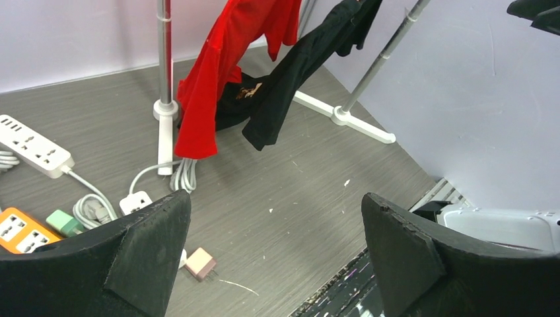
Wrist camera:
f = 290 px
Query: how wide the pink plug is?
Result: 4.4 centimeters.
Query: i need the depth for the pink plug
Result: 51.2 centimeters.
